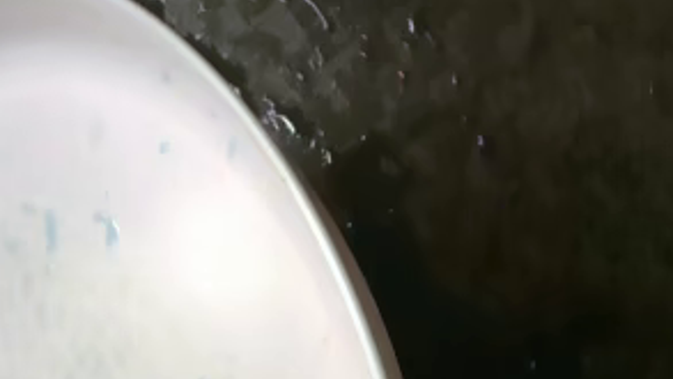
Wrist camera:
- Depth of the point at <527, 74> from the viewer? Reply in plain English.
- The point at <527, 74> appears at a camera distance of 0.222 metres.
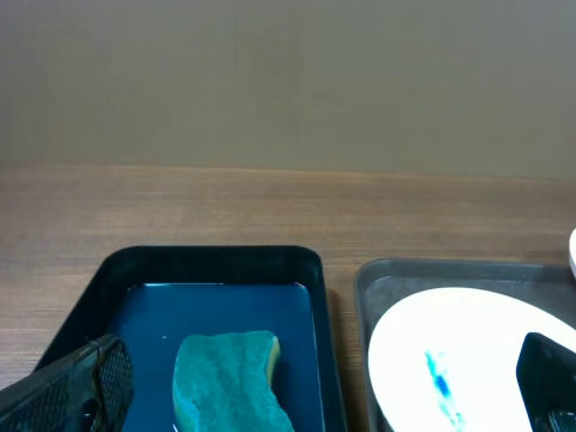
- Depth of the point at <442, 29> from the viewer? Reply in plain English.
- The point at <442, 29> appears at a camera distance of 0.507 metres.
